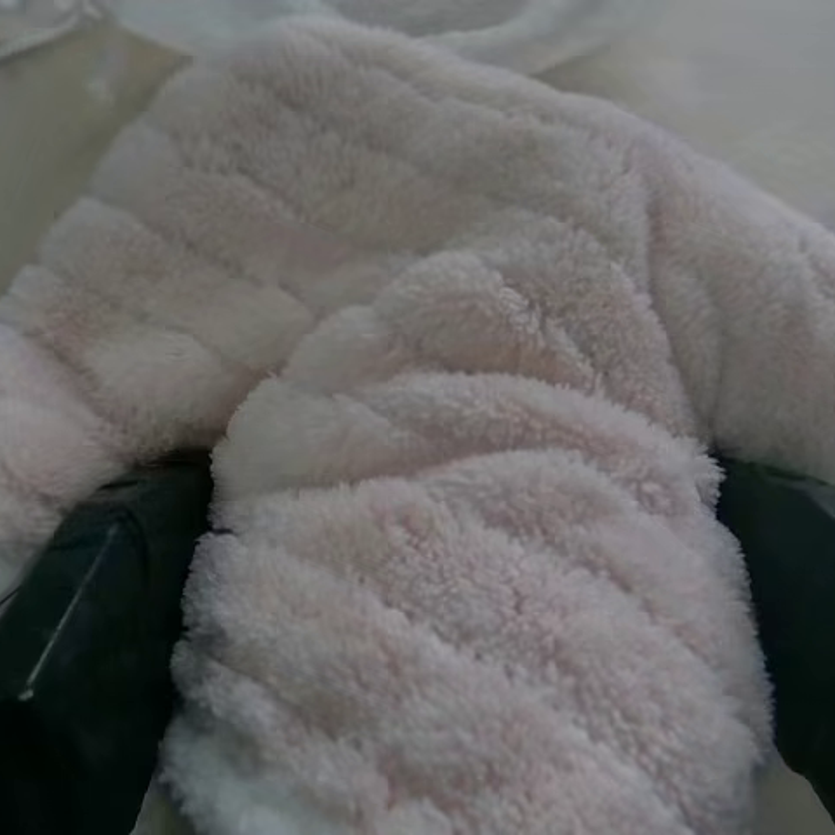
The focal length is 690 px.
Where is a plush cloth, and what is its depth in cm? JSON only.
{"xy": [440, 437], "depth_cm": 7.1}
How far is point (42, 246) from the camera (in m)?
0.098
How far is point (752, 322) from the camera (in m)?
0.084
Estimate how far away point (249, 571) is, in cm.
7.2
